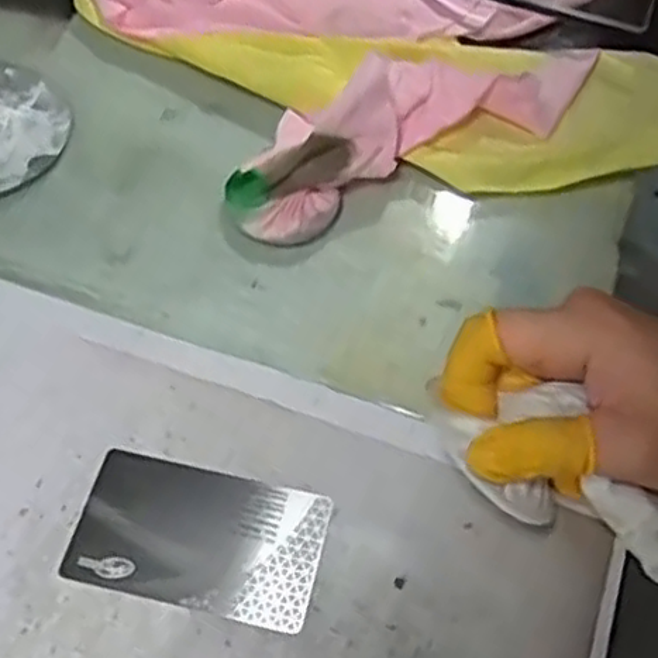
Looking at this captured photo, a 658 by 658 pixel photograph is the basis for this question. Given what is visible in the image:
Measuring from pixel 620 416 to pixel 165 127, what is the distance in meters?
0.266

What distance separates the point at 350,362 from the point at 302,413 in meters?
0.032

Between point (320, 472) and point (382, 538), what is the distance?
3.4 centimetres

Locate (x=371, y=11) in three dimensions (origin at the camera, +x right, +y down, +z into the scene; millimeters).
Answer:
(22, -162, 452)

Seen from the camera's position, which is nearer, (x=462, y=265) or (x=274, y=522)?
(x=274, y=522)

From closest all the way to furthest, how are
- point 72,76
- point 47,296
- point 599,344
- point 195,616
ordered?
point 599,344 < point 195,616 < point 47,296 < point 72,76

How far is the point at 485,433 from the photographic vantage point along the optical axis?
27.9 cm

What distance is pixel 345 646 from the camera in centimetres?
30.2

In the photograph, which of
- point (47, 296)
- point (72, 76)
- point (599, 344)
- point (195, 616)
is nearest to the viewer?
point (599, 344)

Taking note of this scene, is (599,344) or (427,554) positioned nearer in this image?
(599,344)

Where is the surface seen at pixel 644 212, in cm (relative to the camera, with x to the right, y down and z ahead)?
(23.3, -8.7, 64.1)

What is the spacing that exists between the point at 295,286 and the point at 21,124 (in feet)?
0.519

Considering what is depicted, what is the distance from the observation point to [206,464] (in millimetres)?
337

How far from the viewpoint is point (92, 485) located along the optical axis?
13.08 inches

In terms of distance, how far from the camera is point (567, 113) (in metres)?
0.420

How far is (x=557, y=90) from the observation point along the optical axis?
0.424 meters

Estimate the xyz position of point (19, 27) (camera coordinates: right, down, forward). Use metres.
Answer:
(-0.160, -0.156, 0.466)

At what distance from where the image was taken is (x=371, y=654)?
0.300 metres

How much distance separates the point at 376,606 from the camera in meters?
0.308

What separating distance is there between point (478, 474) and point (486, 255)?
14.4 cm

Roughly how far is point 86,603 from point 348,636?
9.1 cm

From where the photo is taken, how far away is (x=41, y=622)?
307 millimetres

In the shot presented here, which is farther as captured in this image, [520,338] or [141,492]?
[141,492]
